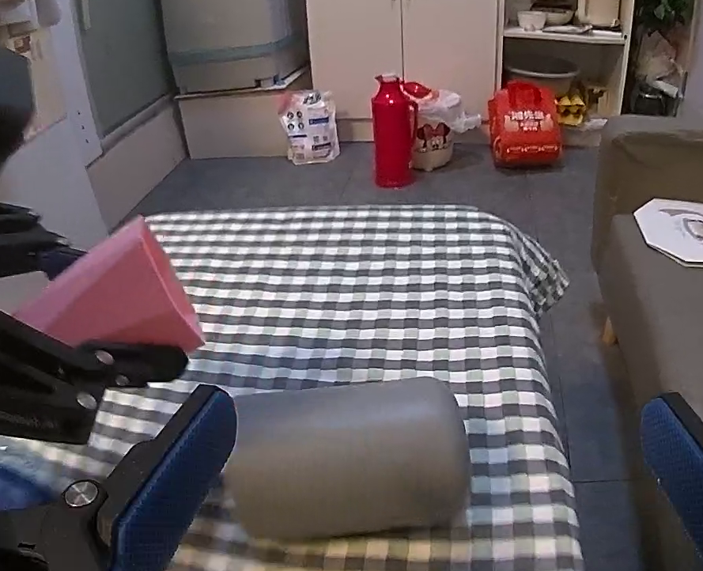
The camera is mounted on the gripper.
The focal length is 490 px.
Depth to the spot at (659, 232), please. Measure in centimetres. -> Around 69.1 centimetres.
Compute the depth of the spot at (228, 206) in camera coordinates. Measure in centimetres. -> Around 159.4 centimetres.
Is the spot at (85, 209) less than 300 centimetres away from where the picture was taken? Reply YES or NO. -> YES.
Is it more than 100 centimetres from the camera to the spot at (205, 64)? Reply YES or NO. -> YES.
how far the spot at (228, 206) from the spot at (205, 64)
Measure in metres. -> Around 0.605 metres.
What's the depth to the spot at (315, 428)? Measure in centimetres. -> Around 19.7 centimetres.
